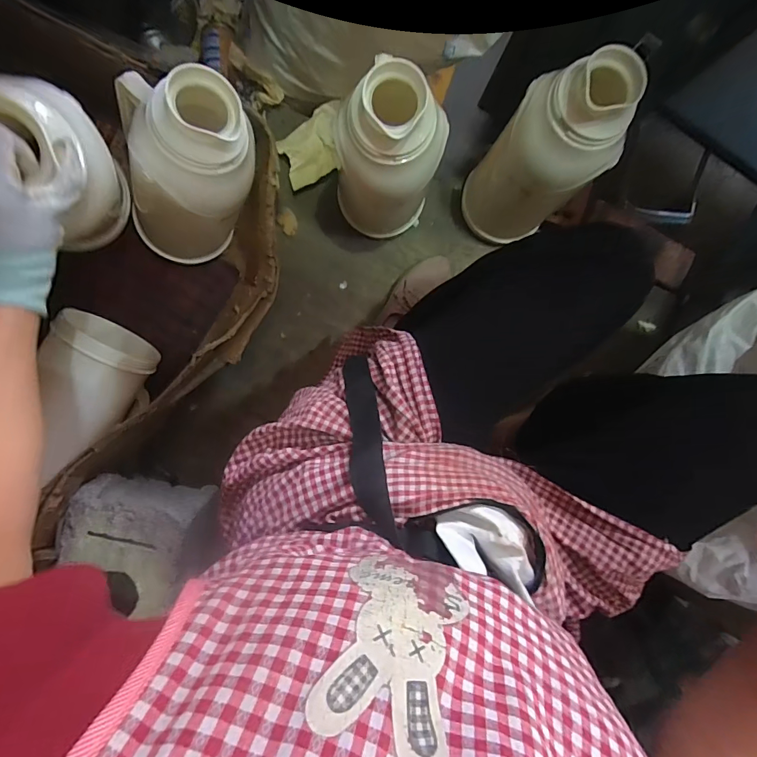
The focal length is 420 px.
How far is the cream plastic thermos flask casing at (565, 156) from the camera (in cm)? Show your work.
Opposite edges: (626, 45), (492, 243)
Real size ≈ 36.9 cm
Size in the image = sqrt((626 - 492)^2 + (243 - 45)^2) = 239 px
Distance from the camera = focal length * real size / size in the image = 420 * 36.9 / 239 = 64.8 cm
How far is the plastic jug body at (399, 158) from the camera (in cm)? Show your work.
Opposite edges: (416, 65), (354, 229)
Real size ≈ 26.6 cm
Size in the image = sqrt((416 - 354)^2 + (229 - 65)^2) = 175 px
Distance from the camera = focal length * real size / size in the image = 420 * 26.6 / 175 = 63.8 cm
